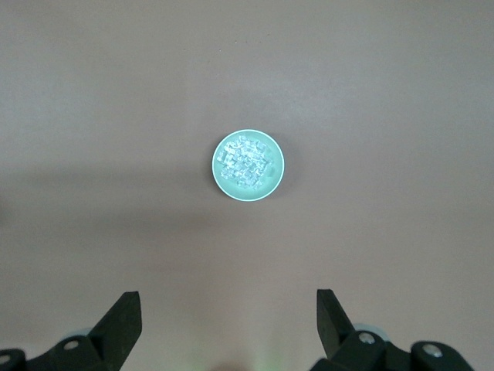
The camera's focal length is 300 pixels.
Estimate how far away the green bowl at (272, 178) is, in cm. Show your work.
Physical size: about 13.7 cm
Opposite edges: (248, 129), (248, 201)
Size in pixels = 201 - 129 = 72 px
Depth = focal length * physical size / size in pixels = 300 * 13.7 / 72 = 57.1 cm
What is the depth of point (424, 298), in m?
0.677
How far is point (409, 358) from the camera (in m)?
0.099
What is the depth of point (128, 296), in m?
0.140
